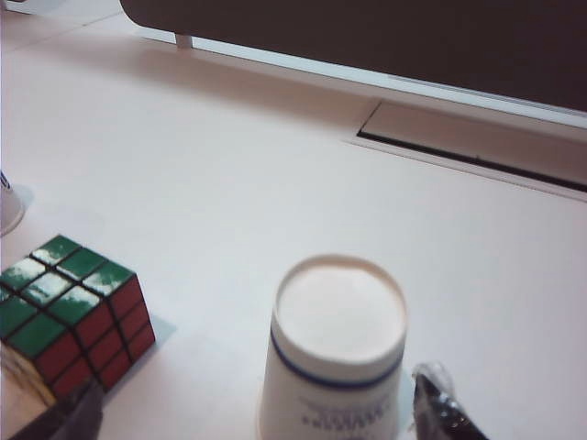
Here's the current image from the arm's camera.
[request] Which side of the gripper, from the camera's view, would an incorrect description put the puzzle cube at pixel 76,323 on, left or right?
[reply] right
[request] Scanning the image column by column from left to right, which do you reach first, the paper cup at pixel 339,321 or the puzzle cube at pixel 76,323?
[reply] the puzzle cube
